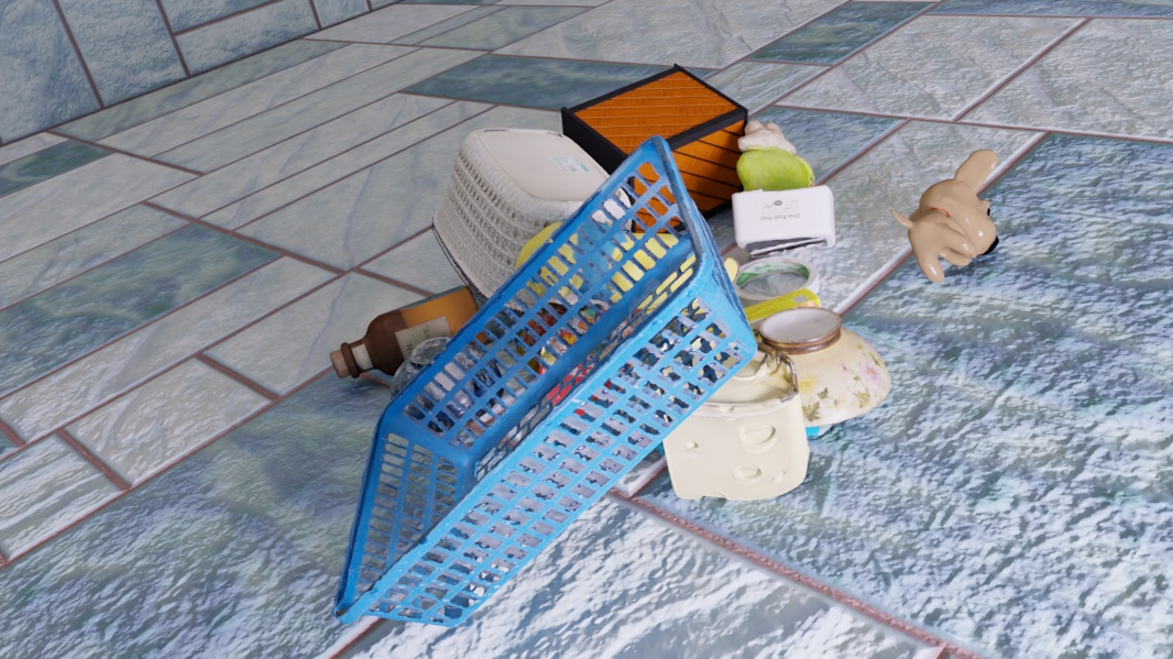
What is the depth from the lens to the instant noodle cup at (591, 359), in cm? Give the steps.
Edges: (539, 404), (635, 312)
True span parallel to the image plane ~ 12.5 cm
Span in the image = sqrt((635 - 539)**2 + (404 - 312)**2) = 133 px
Focal length ~ 1010 px
Distance from the camera = focal length * true span / span in the image = 1010 * 12.5 / 133 = 94.9 cm
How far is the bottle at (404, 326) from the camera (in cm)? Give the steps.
Edges: (337, 375), (469, 288)
True span parallel to the image plane ~ 16.5 cm
Span in the image = sqrt((469 - 337)**2 + (375 - 288)**2) = 158 px
Distance from the camera = focal length * true span / span in the image = 1010 * 16.5 / 158 = 105.5 cm
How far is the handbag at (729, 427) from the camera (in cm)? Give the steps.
Edges: (757, 351), (756, 500)
True span parallel to the image plane ~ 11.4 cm
Span in the image = sqrt((757 - 756)**2 + (500 - 351)**2) = 149 px
Distance from the camera = focal length * true span / span in the image = 1010 * 11.4 / 149 = 77.3 cm
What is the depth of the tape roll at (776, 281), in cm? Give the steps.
Edges: (735, 288), (817, 272)
True span parallel to the image plane ~ 8.8 cm
Span in the image = sqrt((817 - 735)**2 + (288 - 272)**2) = 84 px
Distance from the camera = focal length * true span / span in the image = 1010 * 8.8 / 84 = 105.8 cm
